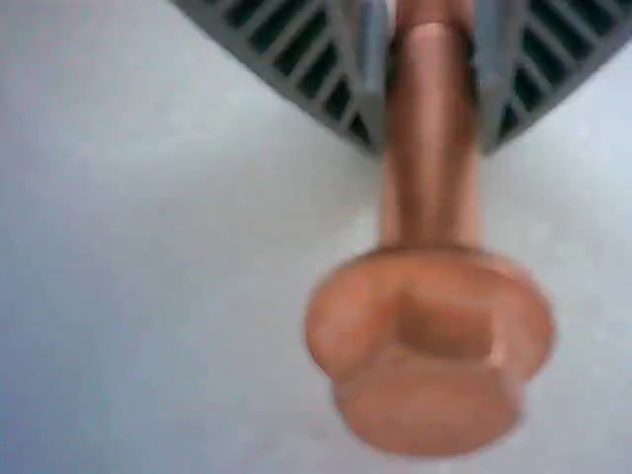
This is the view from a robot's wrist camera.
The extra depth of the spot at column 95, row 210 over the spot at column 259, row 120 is 2.9 cm.
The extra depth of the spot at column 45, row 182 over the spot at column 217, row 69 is 3.2 cm.
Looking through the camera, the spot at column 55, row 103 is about 12.6 cm away.
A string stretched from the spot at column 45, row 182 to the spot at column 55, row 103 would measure 2.9 cm.
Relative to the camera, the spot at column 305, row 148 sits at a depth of 11.7 cm.
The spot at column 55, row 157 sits 13.6 cm from the camera.
